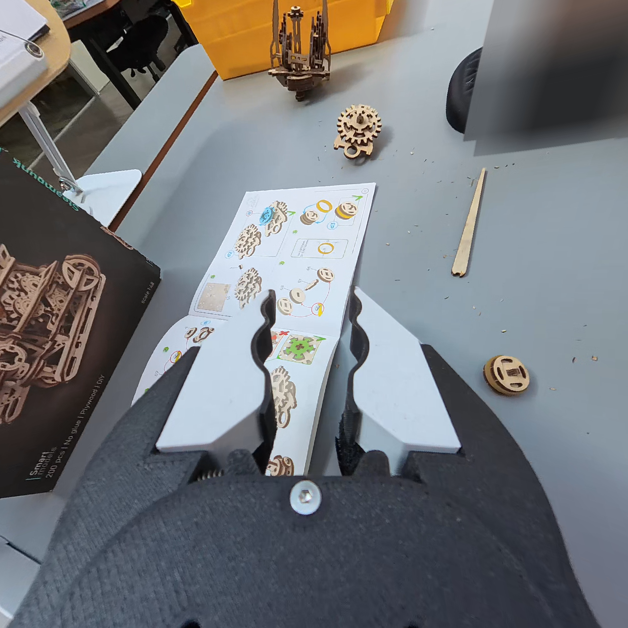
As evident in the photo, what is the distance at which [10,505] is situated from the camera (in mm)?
203

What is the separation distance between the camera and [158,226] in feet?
1.03

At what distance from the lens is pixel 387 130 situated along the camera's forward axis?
0.27m

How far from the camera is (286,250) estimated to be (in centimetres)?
23.6

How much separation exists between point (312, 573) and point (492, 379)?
13.8 cm

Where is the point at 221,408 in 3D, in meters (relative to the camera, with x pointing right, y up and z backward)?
(-0.025, -0.026, -0.072)

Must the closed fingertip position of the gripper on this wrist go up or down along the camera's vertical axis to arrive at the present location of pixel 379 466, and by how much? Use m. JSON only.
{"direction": "down", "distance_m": 0.048}

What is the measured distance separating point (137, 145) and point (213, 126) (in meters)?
0.15

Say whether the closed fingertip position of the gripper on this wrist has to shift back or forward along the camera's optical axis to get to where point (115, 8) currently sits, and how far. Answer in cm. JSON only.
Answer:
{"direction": "forward", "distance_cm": 136.6}

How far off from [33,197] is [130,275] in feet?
0.26

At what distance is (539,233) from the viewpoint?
0.18 metres

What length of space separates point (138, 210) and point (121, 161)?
0.16m

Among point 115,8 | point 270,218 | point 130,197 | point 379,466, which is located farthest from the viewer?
point 115,8

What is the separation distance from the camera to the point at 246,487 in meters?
0.05

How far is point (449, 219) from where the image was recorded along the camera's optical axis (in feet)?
0.67

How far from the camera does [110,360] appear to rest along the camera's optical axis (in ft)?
0.75

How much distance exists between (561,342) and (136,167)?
0.54m

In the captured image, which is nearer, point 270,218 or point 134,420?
point 134,420

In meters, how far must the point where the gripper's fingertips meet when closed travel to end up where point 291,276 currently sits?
0.07

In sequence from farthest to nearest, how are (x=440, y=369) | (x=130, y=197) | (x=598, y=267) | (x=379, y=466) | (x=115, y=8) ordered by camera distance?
(x=115, y=8), (x=130, y=197), (x=598, y=267), (x=440, y=369), (x=379, y=466)

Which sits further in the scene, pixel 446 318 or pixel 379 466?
pixel 446 318

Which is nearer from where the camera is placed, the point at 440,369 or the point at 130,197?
the point at 440,369

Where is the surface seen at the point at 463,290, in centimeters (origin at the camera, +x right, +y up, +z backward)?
(10.1, 1.6, -17.8)

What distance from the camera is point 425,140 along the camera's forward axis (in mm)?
251

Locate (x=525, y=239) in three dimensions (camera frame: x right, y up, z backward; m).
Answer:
(0.145, 0.051, -0.181)

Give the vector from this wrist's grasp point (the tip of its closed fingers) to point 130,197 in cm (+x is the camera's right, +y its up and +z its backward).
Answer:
(-25.4, 14.7, -21.4)

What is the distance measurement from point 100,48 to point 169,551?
2.74 metres
